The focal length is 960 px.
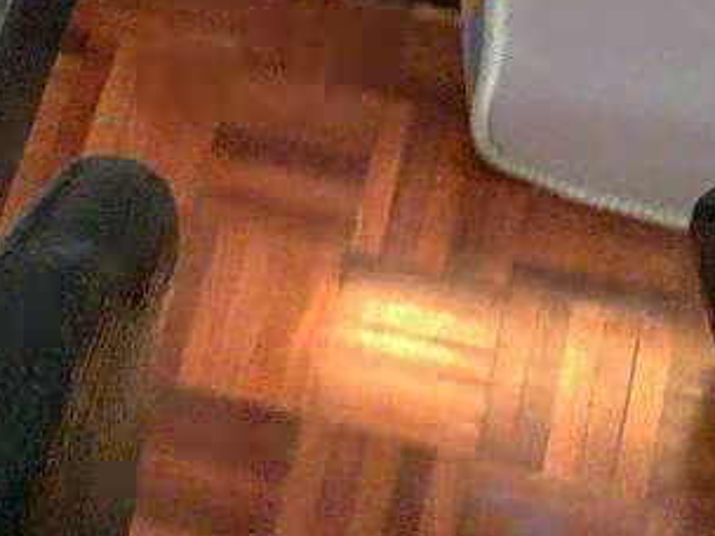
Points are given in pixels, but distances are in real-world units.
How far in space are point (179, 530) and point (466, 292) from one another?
0.858 feet

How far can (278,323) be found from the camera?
0.719 meters

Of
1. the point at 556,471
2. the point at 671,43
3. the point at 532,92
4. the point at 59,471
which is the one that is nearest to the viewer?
the point at 59,471

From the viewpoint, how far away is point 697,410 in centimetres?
68.7

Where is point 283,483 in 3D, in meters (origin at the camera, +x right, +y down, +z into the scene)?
(-0.052, 0.149, 0.697)

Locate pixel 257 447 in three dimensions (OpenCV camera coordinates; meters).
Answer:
(-0.071, 0.126, 0.703)

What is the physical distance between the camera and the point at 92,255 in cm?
8.2

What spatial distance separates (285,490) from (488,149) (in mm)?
277

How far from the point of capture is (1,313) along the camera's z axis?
0.073m

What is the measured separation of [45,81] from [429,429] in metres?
0.406

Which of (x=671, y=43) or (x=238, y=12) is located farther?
(x=238, y=12)

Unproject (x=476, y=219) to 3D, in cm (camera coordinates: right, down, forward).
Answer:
(8.8, -3.7, 72.1)

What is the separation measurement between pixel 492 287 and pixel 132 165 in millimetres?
622

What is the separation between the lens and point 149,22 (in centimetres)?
77.4

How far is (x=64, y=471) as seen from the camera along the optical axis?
7.0cm

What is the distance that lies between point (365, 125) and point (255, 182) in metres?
0.096

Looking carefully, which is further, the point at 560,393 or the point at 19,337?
the point at 560,393

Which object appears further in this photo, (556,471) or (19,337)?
(556,471)

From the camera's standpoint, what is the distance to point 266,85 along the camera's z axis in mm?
754

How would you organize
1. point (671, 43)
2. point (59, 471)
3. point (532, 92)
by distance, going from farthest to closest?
point (532, 92) → point (671, 43) → point (59, 471)

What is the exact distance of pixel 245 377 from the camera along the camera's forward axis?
2.339 ft

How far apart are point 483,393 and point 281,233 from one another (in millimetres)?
190

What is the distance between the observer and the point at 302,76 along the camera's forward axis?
0.753 m
